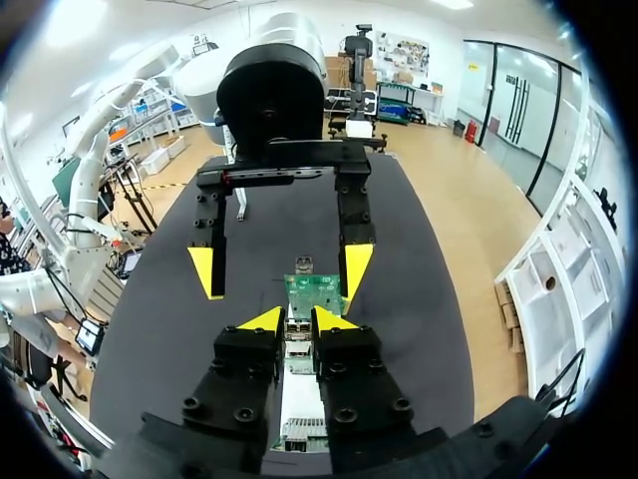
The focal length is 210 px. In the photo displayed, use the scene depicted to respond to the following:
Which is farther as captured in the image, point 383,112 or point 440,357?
point 383,112

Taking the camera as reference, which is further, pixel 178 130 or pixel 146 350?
pixel 178 130

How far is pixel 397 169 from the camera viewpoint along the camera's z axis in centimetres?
58.1

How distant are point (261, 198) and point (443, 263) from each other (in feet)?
1.434

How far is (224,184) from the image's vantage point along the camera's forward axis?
0.507ft

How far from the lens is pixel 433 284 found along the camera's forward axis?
31.8 centimetres

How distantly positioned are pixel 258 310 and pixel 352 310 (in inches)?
5.77

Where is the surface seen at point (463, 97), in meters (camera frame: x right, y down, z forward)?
(3.324, -2.877, 2.808)

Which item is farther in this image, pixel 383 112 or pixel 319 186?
pixel 383 112

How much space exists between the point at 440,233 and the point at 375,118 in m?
2.532

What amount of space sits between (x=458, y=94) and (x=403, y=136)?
2.309 m

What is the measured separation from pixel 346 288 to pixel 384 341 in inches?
8.14

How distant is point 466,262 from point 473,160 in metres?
2.171

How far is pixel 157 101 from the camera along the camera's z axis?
3299 millimetres

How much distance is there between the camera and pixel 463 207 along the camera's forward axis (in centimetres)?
157.4

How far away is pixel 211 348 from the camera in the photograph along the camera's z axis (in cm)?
26.5

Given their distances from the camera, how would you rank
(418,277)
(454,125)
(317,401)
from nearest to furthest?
(317,401), (418,277), (454,125)

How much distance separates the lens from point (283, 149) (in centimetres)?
14.7

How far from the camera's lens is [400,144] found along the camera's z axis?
8.127ft

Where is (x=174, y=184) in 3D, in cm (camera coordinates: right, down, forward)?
(-154.8, -57.8, 209.9)

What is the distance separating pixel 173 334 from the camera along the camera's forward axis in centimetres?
27.5

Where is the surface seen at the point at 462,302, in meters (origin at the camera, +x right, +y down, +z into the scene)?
(0.957, 0.429, 0.981)

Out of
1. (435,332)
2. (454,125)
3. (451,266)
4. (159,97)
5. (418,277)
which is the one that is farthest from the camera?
(159,97)
